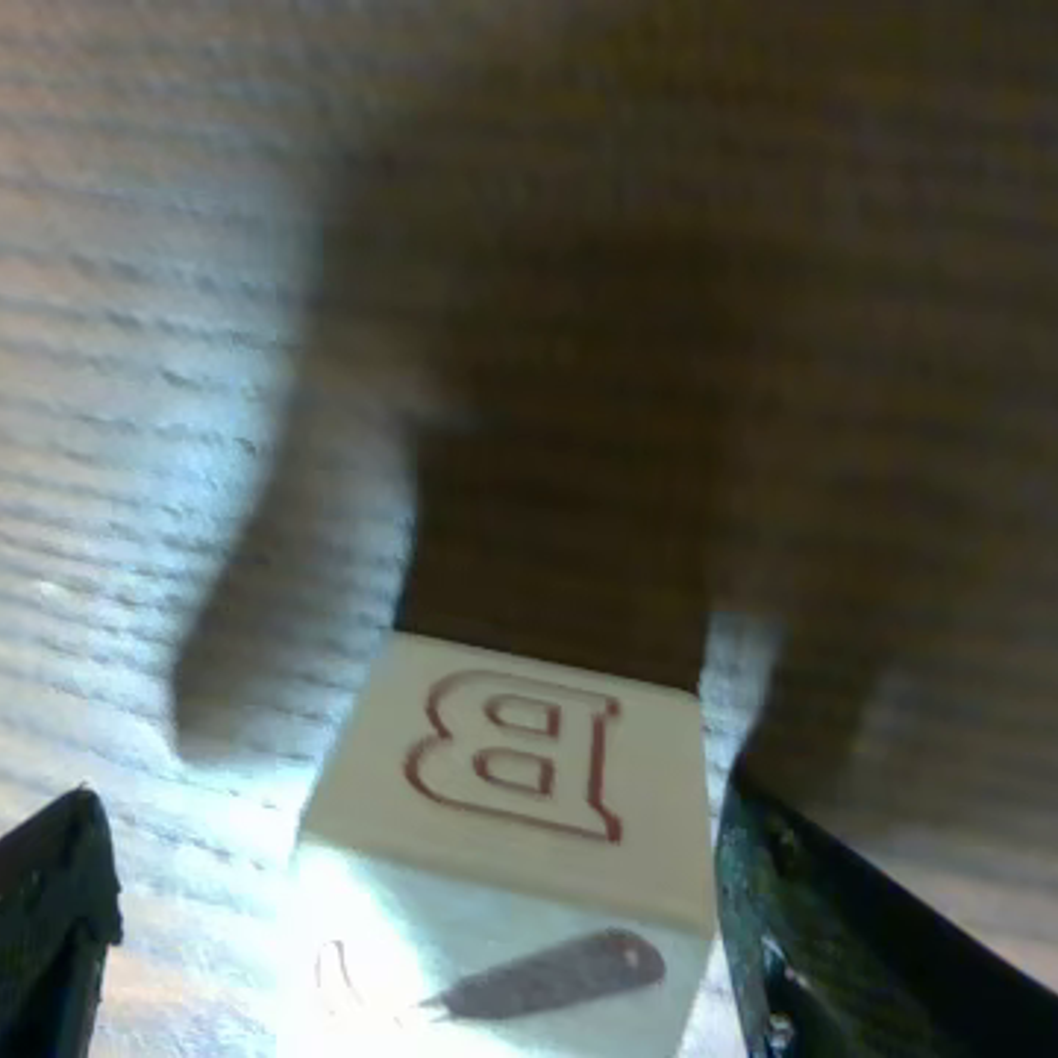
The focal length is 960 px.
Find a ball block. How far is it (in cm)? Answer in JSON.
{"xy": [506, 909], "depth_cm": 6.7}
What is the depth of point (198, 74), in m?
0.076
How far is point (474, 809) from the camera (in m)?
0.072
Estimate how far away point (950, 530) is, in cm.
7.8
